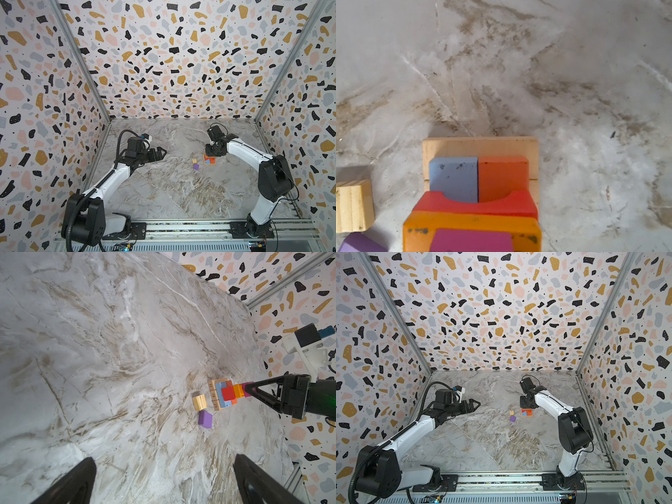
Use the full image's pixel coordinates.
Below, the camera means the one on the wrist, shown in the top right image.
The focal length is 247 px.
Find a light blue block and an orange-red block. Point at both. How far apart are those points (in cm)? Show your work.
Light blue block: at (453, 178), depth ≈ 14.5 cm
Orange-red block: at (502, 176), depth ≈ 14.3 cm
Difference in the image plane ≈ 2.9 cm
Depth difference = 14.5 - 14.3 = 0.2 cm
Distance = √(difference in the image plane² + depth difference²) = √(2.9² + 0.2²) = 2.9 cm
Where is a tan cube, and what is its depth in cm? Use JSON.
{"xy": [347, 210], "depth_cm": 16.7}
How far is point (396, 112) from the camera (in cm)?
17.5
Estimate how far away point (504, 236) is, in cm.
9.5
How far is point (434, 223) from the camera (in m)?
0.104
